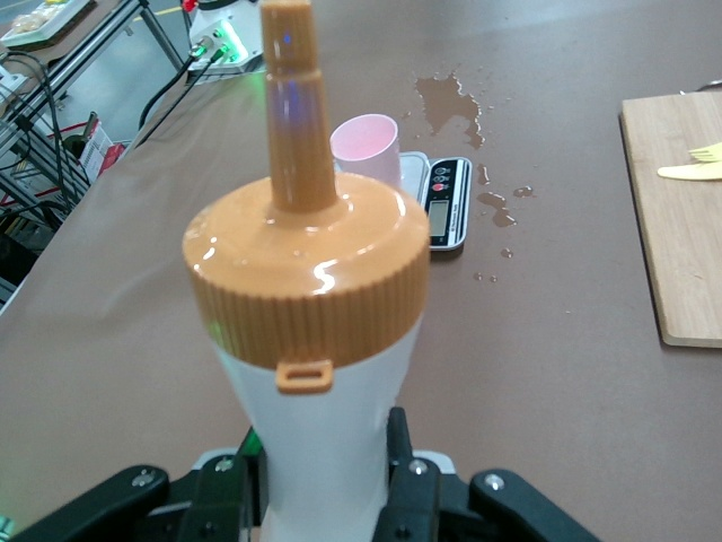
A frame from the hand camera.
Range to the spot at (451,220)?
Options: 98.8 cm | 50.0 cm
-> 50.0 cm
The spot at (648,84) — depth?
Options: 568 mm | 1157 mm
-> 568 mm
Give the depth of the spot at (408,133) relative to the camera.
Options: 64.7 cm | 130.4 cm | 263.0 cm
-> 64.7 cm
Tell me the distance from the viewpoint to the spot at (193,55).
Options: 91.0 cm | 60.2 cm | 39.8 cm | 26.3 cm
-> 91.0 cm
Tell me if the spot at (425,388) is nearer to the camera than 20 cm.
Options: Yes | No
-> No
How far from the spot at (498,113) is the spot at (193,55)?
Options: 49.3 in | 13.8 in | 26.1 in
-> 26.1 in
